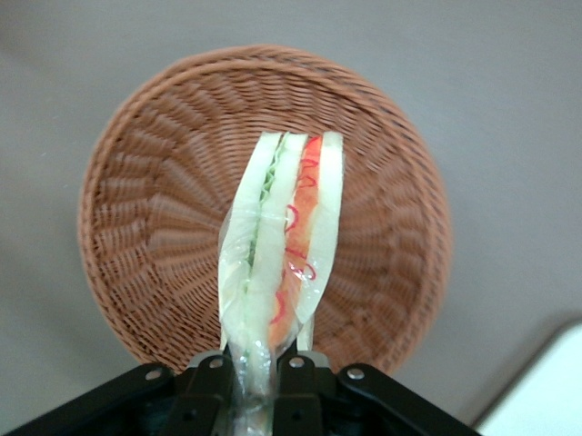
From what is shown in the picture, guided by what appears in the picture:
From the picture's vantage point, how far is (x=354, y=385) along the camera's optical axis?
10.4 cm

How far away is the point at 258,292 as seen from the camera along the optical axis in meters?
0.145

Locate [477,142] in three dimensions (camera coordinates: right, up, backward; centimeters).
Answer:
(15.2, 6.6, -28.8)

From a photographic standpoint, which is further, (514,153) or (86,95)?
(86,95)

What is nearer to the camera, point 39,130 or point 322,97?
point 322,97

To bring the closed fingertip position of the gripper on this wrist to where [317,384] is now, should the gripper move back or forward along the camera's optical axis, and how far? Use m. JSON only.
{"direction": "back", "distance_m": 0.053}

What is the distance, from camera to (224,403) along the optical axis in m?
0.095

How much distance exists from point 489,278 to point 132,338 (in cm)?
31.3

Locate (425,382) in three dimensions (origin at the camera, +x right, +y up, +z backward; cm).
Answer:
(12.4, -15.0, -32.9)

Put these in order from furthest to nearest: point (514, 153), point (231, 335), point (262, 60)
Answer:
point (514, 153) > point (262, 60) > point (231, 335)

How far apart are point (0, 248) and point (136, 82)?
0.231 m

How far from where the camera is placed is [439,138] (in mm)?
292

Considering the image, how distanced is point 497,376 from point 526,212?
0.497ft

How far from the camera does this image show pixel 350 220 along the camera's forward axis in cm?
29.9

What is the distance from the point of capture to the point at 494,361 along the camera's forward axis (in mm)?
317

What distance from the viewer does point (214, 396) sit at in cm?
9.4

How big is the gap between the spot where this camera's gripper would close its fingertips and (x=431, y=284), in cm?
14.4

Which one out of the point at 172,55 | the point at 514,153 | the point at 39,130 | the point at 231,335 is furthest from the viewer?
the point at 39,130

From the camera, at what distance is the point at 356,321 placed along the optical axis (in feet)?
1.013

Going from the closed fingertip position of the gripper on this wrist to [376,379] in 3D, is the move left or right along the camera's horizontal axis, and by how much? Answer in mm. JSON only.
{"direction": "right", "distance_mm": 37}

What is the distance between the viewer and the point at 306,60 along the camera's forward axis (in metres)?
0.240

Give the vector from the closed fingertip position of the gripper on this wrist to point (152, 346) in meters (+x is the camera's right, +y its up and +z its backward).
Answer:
(-0.111, -0.056, -0.144)

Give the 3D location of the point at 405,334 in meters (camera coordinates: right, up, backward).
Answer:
(0.084, -0.084, -0.264)

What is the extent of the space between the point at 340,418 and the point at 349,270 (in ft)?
0.658

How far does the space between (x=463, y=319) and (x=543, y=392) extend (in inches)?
3.83
